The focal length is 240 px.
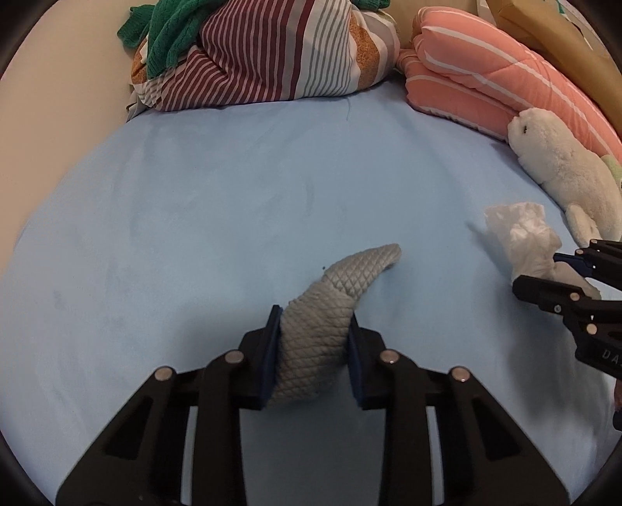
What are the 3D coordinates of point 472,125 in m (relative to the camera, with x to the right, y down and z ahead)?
(0.254, -0.203, 0.279)

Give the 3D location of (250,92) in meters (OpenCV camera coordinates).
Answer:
(-0.095, -0.245, 0.296)

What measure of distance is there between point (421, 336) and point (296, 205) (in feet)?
0.394

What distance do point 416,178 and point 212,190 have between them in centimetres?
17.7

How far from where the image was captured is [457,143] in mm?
243

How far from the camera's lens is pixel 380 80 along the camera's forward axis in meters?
0.374

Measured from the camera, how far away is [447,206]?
171mm

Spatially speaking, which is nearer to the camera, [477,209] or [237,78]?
[477,209]

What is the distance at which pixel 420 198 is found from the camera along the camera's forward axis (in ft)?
0.575

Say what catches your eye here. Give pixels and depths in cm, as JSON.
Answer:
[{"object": "bed", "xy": [194, 202], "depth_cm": 17.4}, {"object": "grey sock", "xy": [331, 308], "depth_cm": 10.2}]

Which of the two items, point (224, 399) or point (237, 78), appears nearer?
point (224, 399)

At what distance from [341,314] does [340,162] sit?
0.491 ft

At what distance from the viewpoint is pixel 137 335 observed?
4.32 inches

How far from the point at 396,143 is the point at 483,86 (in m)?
0.193

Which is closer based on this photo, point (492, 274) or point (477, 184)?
point (492, 274)

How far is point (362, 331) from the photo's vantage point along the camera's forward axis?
0.315 ft

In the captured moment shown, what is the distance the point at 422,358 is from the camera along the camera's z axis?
105 mm

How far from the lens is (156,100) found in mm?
316
